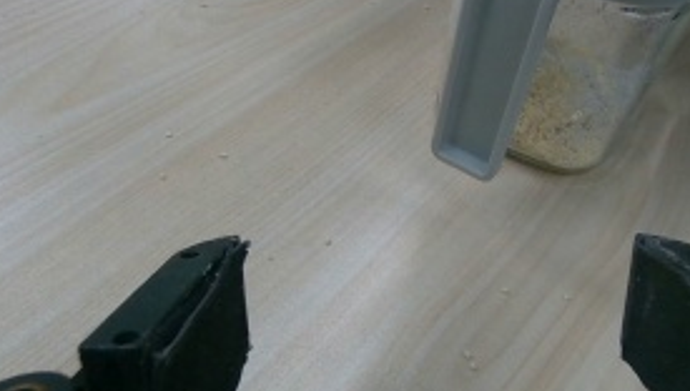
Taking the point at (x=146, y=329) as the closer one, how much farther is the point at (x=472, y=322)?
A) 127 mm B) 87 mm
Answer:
B
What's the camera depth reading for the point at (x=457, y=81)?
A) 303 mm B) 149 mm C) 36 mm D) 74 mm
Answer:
B
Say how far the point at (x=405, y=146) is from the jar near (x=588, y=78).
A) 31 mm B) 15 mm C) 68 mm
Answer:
C
